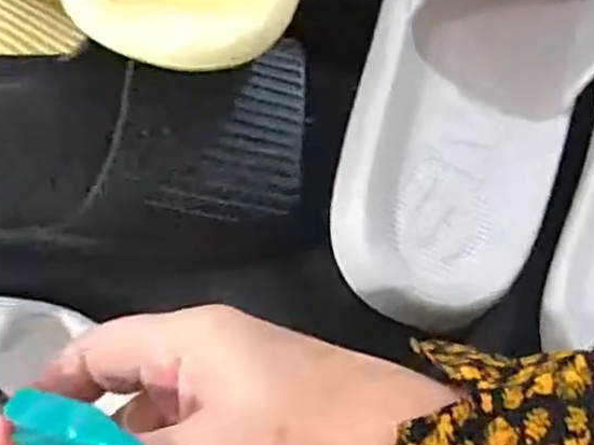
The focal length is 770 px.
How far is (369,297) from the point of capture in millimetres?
316

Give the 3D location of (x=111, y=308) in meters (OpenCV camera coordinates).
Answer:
(-0.079, 0.038, 0.354)

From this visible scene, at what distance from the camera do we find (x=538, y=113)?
1.170ft

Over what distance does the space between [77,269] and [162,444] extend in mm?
176

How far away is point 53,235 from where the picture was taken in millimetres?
359

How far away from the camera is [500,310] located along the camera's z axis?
0.322 meters

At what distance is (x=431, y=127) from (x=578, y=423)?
0.181 metres

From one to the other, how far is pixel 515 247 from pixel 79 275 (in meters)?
0.191

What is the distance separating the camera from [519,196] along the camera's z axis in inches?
13.34

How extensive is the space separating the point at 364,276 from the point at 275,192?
0.223 ft

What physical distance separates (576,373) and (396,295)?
0.121m

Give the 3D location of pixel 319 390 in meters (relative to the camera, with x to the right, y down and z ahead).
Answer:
(0.006, 0.043, 0.198)

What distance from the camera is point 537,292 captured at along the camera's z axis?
32.4 cm

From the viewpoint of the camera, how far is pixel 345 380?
0.203 metres

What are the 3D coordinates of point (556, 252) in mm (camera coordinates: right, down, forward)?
(115, 13, 327)

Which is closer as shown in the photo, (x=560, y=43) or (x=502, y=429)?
(x=502, y=429)

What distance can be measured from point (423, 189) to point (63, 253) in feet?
0.524

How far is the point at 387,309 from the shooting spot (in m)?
0.315

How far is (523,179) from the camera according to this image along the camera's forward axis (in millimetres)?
341
